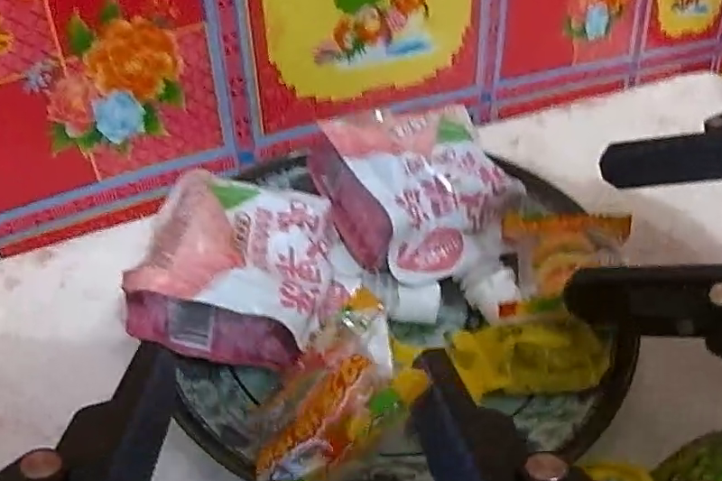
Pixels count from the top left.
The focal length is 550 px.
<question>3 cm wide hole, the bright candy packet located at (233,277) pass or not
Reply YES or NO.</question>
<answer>NO</answer>
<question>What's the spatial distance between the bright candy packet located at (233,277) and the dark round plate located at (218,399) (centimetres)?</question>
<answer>About 3.8 cm</answer>
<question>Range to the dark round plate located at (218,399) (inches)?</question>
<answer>About 6.2 in</answer>
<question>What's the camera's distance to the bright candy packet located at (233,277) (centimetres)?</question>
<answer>About 16.0 cm</answer>
